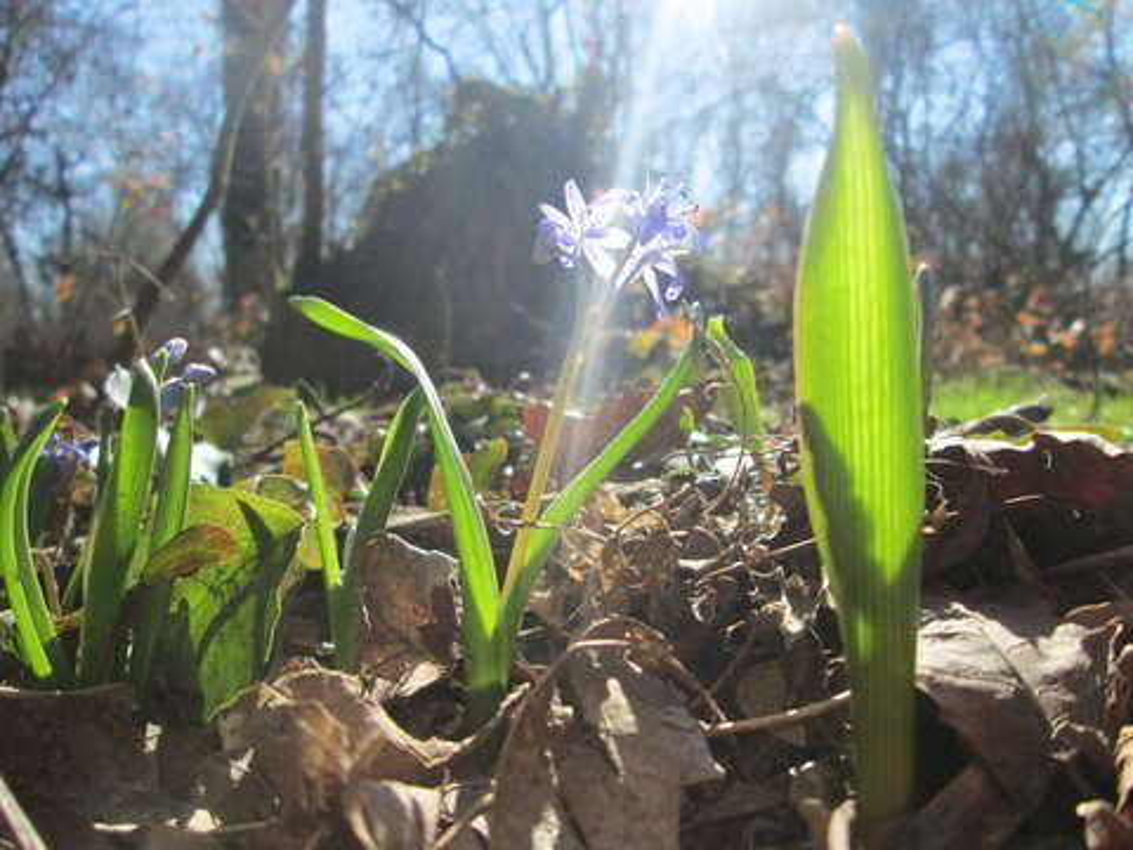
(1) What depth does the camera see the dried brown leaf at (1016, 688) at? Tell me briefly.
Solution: The z-distance from the camera to the dried brown leaf at (1016, 688) is 267 millimetres.
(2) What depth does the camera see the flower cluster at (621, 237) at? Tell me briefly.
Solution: The z-distance from the camera to the flower cluster at (621, 237) is 294 millimetres.
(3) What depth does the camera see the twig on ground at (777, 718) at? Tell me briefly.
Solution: The z-distance from the camera to the twig on ground at (777, 718) is 277 millimetres.
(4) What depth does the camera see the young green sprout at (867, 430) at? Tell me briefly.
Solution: The z-distance from the camera to the young green sprout at (867, 430) is 243 millimetres.
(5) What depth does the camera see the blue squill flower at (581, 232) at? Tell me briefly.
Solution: The z-distance from the camera to the blue squill flower at (581, 232) is 294 millimetres.
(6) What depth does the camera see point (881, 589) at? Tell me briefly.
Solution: The z-distance from the camera to point (881, 589) is 249 millimetres.
